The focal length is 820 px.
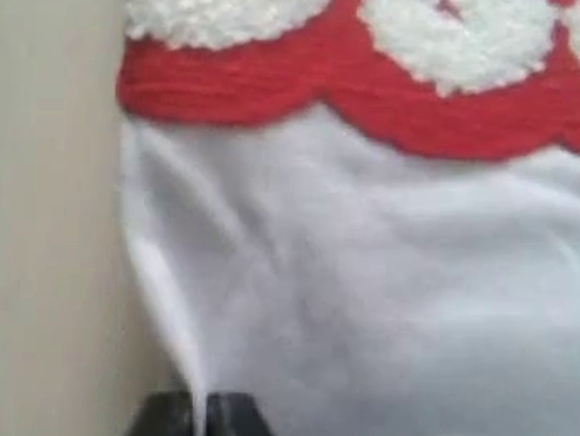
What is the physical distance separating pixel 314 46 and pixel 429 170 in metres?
0.032

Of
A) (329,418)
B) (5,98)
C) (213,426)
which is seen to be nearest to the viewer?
(213,426)

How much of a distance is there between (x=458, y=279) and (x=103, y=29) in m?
0.089

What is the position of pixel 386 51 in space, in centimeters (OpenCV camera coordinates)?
(1.8, -3.1, 15.9)

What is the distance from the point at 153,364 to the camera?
152 mm

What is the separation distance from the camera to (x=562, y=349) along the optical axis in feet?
0.474

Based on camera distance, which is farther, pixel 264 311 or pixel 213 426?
pixel 264 311

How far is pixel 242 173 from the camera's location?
15.5cm

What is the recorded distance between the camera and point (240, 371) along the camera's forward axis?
146 mm

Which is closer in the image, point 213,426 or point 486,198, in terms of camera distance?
point 213,426

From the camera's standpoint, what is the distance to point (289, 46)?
0.160 m

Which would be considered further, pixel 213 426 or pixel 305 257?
pixel 305 257

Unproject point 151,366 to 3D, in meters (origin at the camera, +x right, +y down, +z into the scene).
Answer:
(-0.026, 0.028, 0.152)

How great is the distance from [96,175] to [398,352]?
0.225 ft

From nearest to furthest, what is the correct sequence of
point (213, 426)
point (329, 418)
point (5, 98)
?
point (213, 426) < point (329, 418) < point (5, 98)

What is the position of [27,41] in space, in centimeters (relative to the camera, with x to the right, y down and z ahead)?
(-5.7, -3.8, 17.5)

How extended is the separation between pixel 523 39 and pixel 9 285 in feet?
0.356

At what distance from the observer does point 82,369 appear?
6.07 inches

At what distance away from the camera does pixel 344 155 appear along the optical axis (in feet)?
0.507

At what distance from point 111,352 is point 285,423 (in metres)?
0.036

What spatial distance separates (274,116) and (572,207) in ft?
0.179

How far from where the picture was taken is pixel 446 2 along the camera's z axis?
6.35 inches

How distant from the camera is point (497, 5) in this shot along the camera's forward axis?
16.0cm
